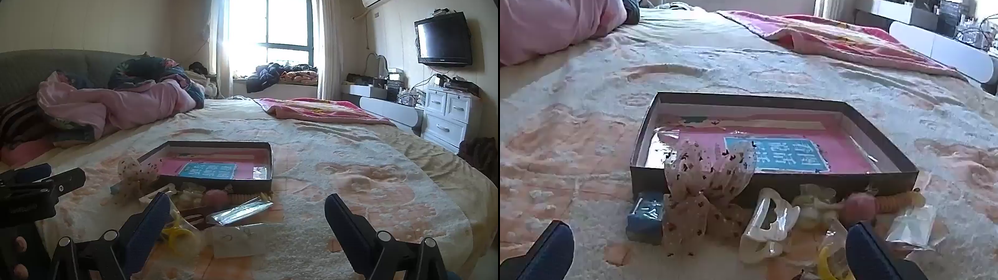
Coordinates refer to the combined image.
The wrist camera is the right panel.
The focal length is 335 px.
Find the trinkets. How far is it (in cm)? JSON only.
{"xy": [784, 228], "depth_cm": 24.6}
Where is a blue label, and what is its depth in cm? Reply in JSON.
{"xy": [777, 154], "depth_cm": 40.4}
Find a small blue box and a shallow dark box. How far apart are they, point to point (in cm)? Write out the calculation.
Small blue box: at (644, 218), depth ≈ 25.0 cm
Shallow dark box: at (897, 161), depth ≈ 35.0 cm
Offset in the image plane ≈ 27.7 cm
Depth offset = 35.0 - 25.0 = 10.0 cm
Distance = sqrt(offset in the image plane^2 + depth offset^2) = sqrt(27.7^2 + 10.0^2) = 29.4 cm
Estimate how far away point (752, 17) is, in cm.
168.3
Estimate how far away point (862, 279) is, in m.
0.091
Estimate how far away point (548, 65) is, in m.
0.708
